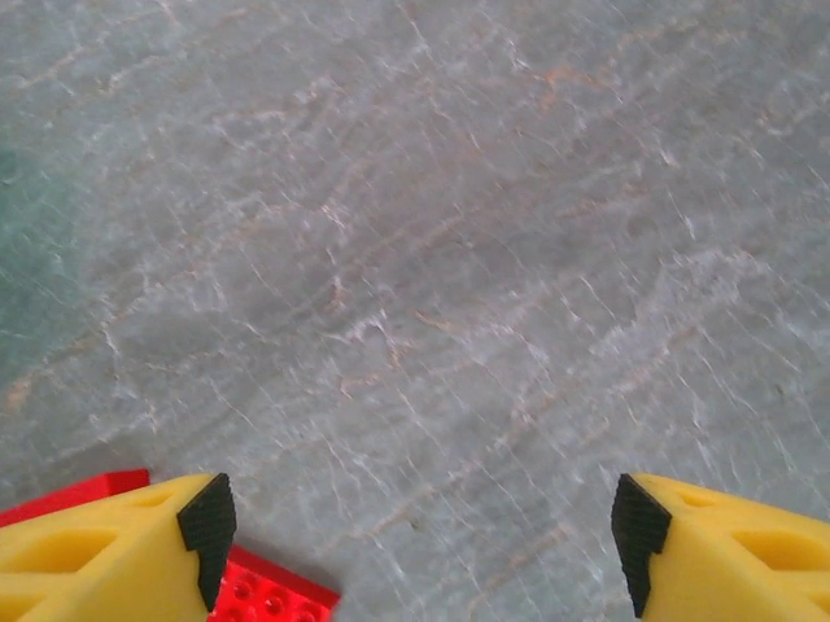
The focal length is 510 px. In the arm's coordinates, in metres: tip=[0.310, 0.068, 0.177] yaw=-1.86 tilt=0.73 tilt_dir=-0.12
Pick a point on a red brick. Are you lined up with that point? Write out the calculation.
Red brick: at (267, 596)
Spot straight below the gripper: (472, 462)
Gap right in the image: about -0.092 m
Gap up in the image: about -0.058 m
Image right, in the arm's axes = (cos(yaw), sin(yaw)) = (cos(-1.86), sin(-1.86)) = (-0.285, -0.958)
Image up, in the arm's axes = (-sin(yaw), cos(yaw)) = (0.958, -0.285)
Move = gap right * image right + gap up * image up = -0.092 * (-0.285, -0.958) + (-0.058) * (0.958, -0.285) = (-0.029, 0.105) m
New position = tip + move = (0.310, 0.068) + (-0.029, 0.105) = (0.281, 0.173) m
Distance to move = sqrt((-0.029)^2 + 0.105^2) = 0.109 m
Lined up (within 0.02 m)? 0.109 >= 0.02, so no
